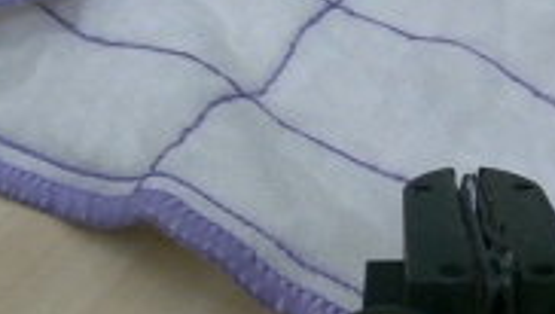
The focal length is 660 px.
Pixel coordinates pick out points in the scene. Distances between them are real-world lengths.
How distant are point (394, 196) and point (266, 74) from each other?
49 millimetres

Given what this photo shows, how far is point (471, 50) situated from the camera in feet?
0.557

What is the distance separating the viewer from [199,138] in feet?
0.527

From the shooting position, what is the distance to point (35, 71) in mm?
178

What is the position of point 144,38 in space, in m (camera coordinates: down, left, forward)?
(-0.031, 0.033, 0.182)

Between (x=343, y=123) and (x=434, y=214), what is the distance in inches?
2.92

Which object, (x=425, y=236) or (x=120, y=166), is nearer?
(x=425, y=236)

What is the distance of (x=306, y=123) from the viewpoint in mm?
162

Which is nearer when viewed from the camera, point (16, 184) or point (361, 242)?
point (361, 242)

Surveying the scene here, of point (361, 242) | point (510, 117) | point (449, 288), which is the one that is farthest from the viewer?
point (510, 117)

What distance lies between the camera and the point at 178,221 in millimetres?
143

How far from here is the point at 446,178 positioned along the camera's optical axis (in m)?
0.104

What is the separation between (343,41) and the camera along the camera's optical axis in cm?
17.6

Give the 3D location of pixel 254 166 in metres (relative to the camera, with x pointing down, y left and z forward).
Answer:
(0.002, 0.005, 0.155)

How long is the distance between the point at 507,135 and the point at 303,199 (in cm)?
5.2

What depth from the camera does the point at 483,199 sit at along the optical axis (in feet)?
0.315

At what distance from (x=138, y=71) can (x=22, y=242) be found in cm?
5.0

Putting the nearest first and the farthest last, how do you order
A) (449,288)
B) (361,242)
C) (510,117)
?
(449,288), (361,242), (510,117)

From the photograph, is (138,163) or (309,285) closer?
(309,285)

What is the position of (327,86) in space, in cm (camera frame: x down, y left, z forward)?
(-1.8, -1.3, 16.8)

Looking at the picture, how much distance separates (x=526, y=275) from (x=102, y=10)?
148mm

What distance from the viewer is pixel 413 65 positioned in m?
0.169

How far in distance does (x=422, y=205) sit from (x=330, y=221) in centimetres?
5.2
